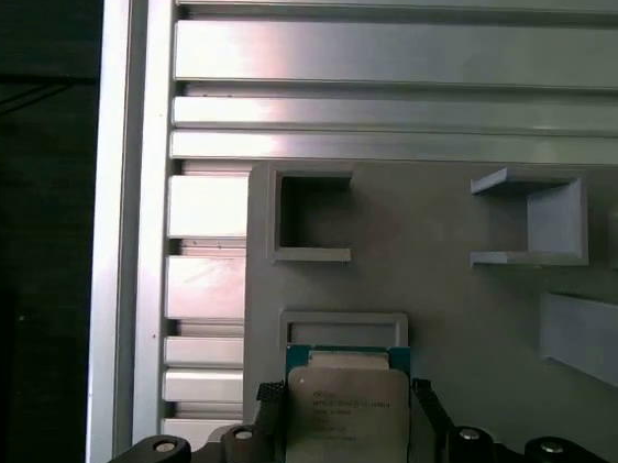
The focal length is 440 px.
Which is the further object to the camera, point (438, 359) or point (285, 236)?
point (438, 359)

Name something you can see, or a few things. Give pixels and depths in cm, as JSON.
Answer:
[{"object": "cpu", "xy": [344, 427], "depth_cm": 14.9}, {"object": "grey tray", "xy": [432, 245], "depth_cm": 20.9}]

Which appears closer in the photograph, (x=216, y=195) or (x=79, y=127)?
(x=216, y=195)

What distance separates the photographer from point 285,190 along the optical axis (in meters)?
0.184

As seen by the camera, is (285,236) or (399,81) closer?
(285,236)

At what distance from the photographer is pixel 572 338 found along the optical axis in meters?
0.182

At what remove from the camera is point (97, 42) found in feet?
3.597

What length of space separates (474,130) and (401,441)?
5.92 inches

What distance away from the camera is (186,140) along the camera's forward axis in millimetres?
221

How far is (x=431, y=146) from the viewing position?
0.217 metres

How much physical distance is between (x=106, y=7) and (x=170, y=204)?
107 mm

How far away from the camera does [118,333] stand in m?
0.217

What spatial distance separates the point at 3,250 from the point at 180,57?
109.6 cm

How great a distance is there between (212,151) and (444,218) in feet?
0.391

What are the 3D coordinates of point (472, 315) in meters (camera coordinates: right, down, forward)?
(0.078, 0.040, 0.207)

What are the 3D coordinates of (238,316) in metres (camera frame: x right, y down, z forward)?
(-0.035, 0.042, 0.216)

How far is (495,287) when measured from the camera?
20.7 cm

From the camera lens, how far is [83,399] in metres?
1.049
